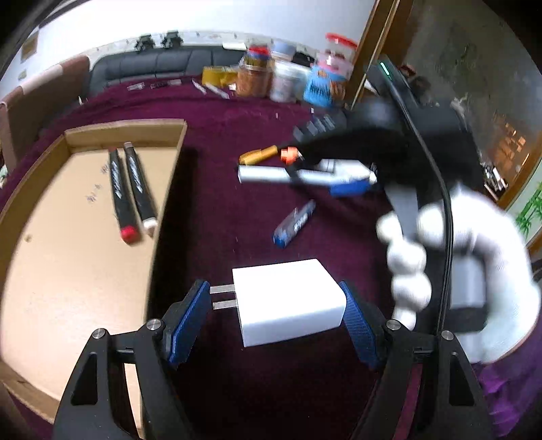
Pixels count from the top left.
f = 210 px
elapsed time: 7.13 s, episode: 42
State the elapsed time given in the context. The elapsed time is 7.13 s.
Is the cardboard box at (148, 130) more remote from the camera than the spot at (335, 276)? Yes
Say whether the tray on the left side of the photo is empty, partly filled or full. The tray is partly filled, with most of its bottom bare.
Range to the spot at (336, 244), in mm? 194 mm
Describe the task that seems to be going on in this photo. A gripper seems to be picking up or moving a small white object with metal prongs over a cluttered table.
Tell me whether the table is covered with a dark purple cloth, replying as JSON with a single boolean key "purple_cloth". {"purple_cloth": true}
